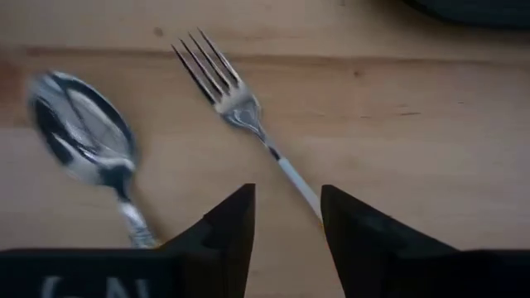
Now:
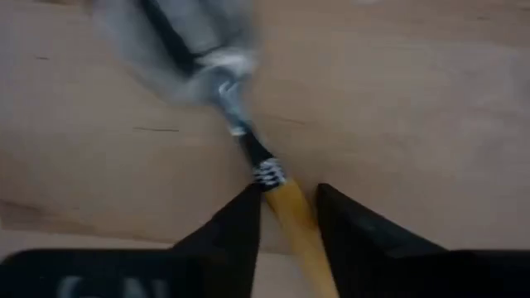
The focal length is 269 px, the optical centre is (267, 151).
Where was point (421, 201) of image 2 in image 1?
[273, 265]
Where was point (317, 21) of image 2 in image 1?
[184, 148]
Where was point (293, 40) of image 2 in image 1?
[170, 160]
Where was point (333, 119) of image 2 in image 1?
[200, 207]
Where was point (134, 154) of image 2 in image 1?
[65, 239]
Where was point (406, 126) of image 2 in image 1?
hidden
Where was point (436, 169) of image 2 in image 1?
[278, 239]
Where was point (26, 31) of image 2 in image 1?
[6, 161]
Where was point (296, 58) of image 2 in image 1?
[173, 170]
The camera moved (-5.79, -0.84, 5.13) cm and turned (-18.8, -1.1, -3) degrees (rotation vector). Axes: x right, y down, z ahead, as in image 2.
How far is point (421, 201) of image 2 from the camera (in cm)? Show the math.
Same point in image 1: (273, 265)
Lens distortion: small
Corrected for the turn = (273, 265) rotated by (18.8, 1.1, 3) degrees = (274, 171)
Shift in x = 274 - 421 = -147 px
Pixels from centre = 274 - 267 = 7 px
Depth = (focal length · move right - pixels from centre · move ahead) / shift = (269 · (-5.79) - 7 · 5.13) / (-147) = (-1557.51 - 35.91) / (-147) = -1593.42 / (-147) = 10.8 cm
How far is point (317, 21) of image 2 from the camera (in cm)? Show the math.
Same point in image 1: (184, 148)
Lens distortion: small
Corrected for the turn = (184, 148) rotated by (18.8, 1.1, 3) degrees = (187, 52)
Shift in x = 187 - 317 = -130 px
Pixels from centre = 187 - 267 = -80 px
Depth = (focal length · move right - pixels from centre · move ahead) / shift = (269 · (-5.79) - (-80) · 5.13) / (-130) = (-1557.51 - (-410.4)) / (-130) = -1147.11 / (-130) = 8.8 cm
